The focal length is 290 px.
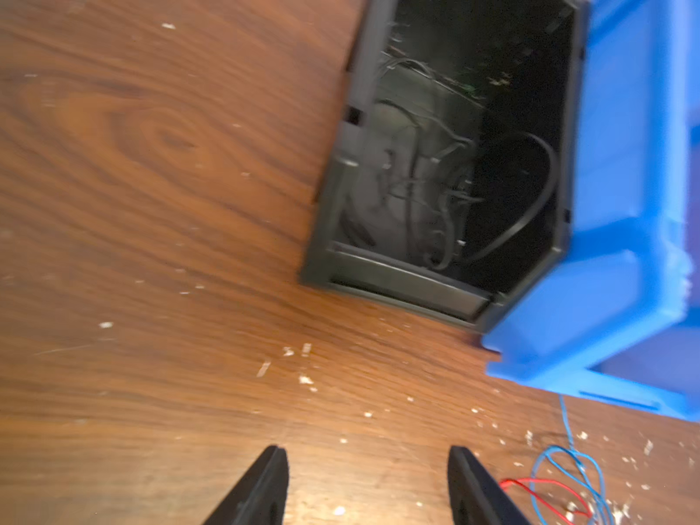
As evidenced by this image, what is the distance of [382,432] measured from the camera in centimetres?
17.9

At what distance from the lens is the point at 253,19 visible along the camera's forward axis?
200 mm

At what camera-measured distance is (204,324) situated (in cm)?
16.2

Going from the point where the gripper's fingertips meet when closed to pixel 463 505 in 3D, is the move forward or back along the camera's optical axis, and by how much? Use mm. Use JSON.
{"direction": "back", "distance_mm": 21}

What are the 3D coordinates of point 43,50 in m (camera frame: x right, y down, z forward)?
(-0.153, -0.099, 0.164)

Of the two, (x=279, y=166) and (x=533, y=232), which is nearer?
(x=533, y=232)

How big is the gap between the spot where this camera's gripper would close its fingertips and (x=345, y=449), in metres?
0.094

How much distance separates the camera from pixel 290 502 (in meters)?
0.158

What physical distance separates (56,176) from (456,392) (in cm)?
25.7

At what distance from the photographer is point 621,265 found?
118mm

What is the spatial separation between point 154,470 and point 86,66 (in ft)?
0.648

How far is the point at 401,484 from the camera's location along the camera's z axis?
177mm

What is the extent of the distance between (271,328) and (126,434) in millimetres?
82

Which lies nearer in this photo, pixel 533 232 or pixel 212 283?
pixel 533 232

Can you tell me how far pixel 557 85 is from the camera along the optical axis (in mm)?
161

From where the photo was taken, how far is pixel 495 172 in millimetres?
190

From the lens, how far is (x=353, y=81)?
0.398 ft

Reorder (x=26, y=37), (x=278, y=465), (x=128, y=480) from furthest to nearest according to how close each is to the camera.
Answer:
(x=26, y=37), (x=128, y=480), (x=278, y=465)

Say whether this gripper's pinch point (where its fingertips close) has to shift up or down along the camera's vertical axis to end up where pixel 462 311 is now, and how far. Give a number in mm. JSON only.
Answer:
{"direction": "up", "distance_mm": 30}

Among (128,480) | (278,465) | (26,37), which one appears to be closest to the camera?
(278,465)

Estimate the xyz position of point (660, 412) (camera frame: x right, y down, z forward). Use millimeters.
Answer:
(203, 91, 175)

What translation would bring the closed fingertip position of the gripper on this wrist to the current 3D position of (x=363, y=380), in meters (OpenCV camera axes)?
(0.004, 0.013, 0.091)

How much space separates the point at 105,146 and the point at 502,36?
0.237 m

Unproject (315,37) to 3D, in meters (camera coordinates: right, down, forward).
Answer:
(-0.023, -0.141, 0.211)

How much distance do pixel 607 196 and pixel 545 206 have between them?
2.4cm

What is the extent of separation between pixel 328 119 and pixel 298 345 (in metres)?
0.139

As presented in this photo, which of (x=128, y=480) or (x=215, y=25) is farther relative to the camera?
(x=215, y=25)
